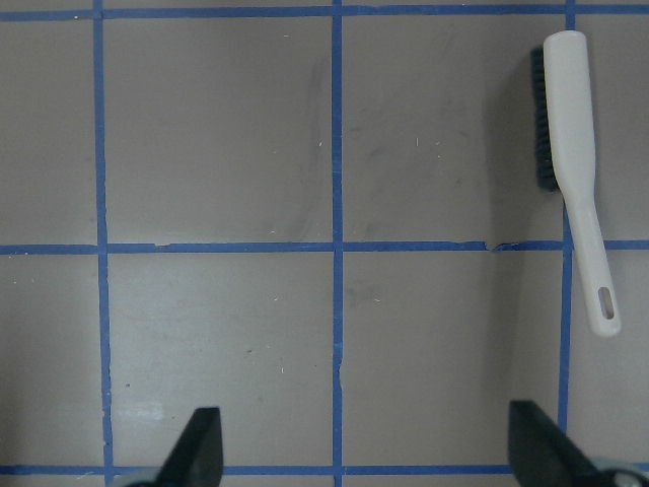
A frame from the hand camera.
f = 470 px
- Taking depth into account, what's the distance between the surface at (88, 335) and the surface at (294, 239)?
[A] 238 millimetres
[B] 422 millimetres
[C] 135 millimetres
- [A]
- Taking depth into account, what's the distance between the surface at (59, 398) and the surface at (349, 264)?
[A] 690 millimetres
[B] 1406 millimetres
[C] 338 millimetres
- [C]
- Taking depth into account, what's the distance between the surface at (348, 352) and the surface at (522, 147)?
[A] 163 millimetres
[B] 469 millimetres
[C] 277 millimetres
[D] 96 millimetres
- [C]
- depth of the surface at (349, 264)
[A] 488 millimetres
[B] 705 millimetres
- [A]
